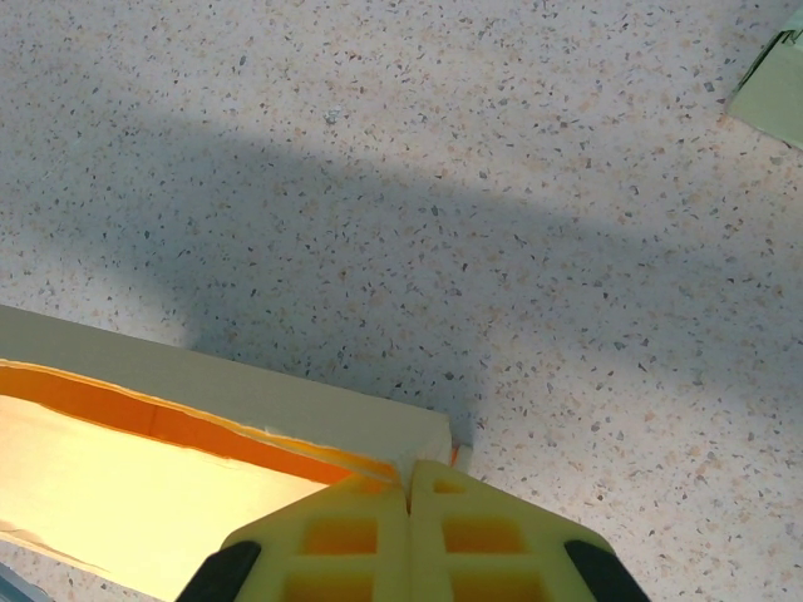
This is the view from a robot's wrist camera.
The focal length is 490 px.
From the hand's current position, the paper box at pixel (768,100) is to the right.
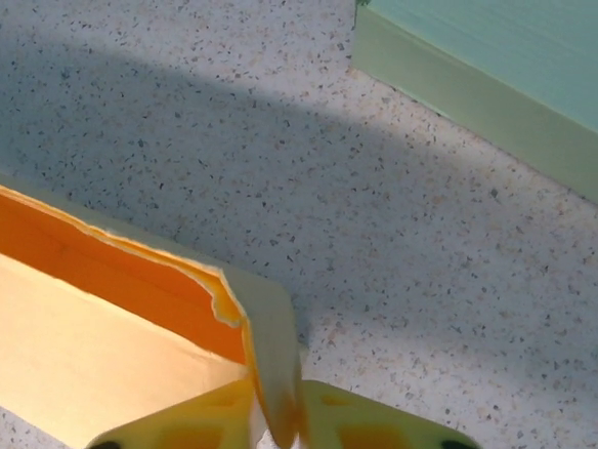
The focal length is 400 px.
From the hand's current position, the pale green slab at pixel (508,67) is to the right.
